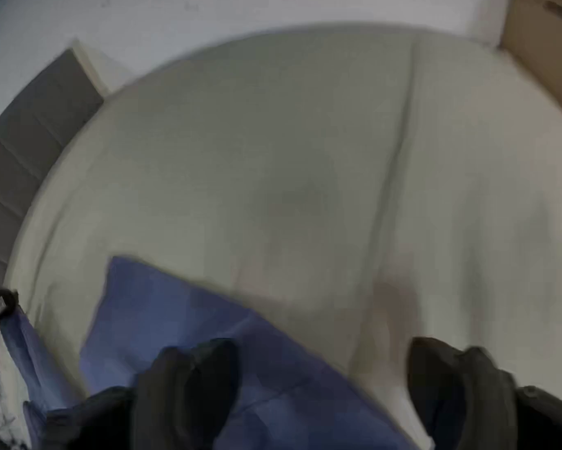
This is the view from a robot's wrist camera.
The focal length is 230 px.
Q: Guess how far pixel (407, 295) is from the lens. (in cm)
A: 11.0 cm
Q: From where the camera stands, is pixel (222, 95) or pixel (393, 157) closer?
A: pixel (393, 157)
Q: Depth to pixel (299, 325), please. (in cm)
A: 11.9 cm
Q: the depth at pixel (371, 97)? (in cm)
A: 21.5 cm
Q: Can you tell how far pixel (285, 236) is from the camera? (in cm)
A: 15.1 cm
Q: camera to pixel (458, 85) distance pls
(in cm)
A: 20.7 cm
